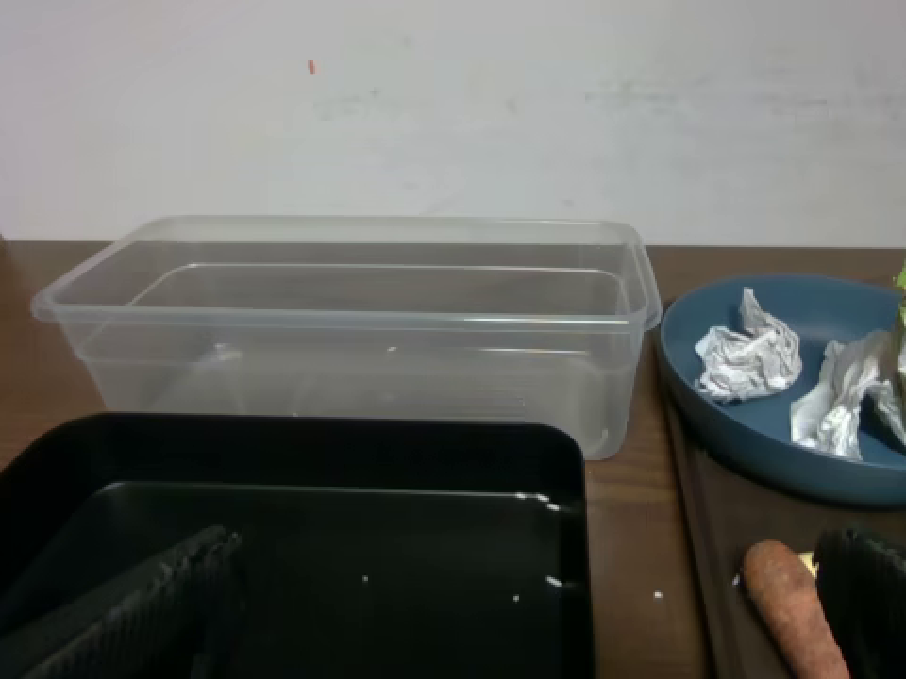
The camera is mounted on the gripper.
If this photo were rotated 180 degrees, would the carrot at (778, 581) end up right of centre? Answer: no
Which half of the photo should I crop off to remove the part of the blue plate at (829, 308), left or right? Answer: right
